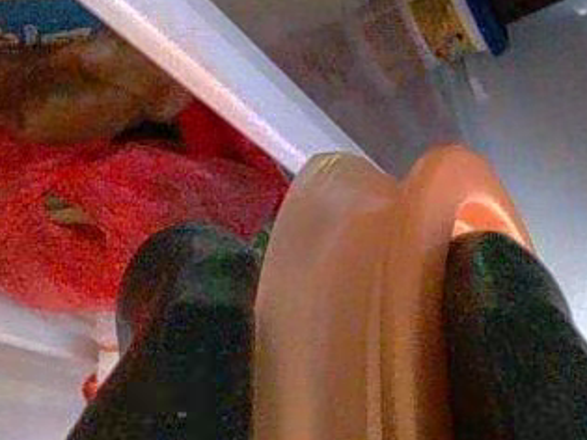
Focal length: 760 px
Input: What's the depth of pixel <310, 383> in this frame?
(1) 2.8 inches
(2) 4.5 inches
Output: (1) 2.8 inches
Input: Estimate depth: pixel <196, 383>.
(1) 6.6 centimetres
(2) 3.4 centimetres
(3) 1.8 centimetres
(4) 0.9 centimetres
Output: (1) 6.6 centimetres
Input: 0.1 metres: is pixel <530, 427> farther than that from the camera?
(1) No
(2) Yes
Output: (1) No
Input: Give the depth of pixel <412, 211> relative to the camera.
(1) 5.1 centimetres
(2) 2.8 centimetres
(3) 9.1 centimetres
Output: (3) 9.1 centimetres
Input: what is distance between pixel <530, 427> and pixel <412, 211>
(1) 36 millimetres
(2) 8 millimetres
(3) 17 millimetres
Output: (1) 36 millimetres
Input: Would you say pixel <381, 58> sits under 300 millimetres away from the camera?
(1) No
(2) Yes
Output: (1) No
